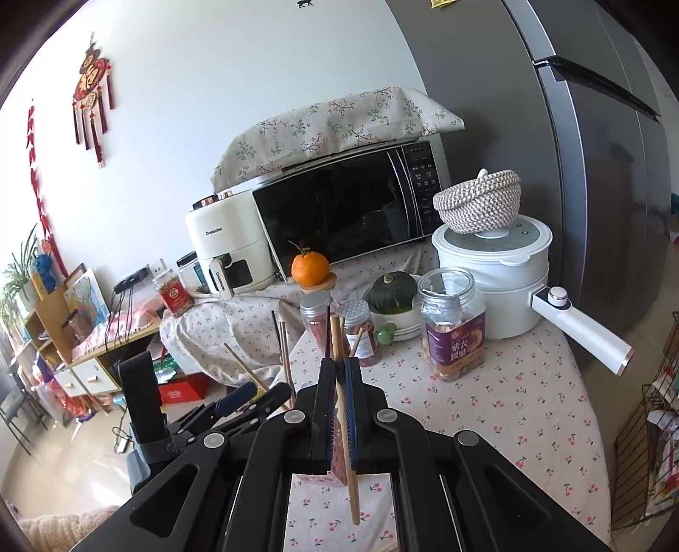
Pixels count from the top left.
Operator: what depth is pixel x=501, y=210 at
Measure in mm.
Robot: 347 millimeters
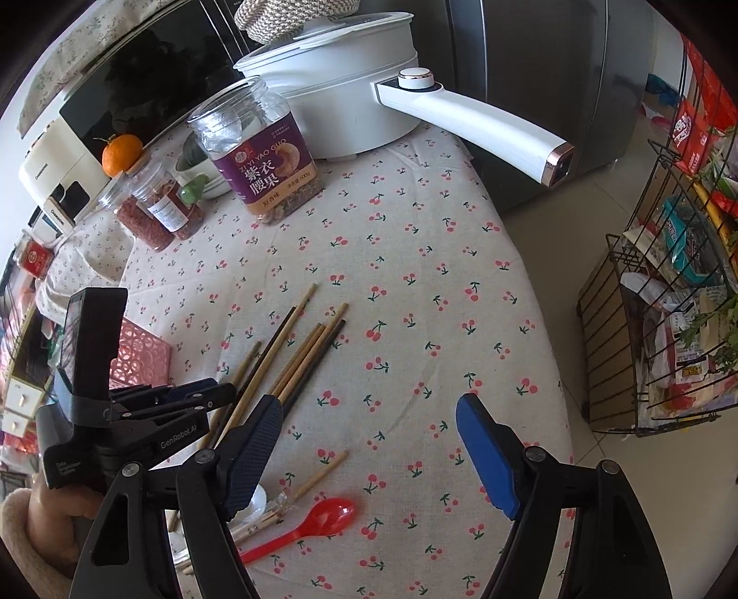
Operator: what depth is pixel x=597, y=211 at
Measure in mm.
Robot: 562 millimeters
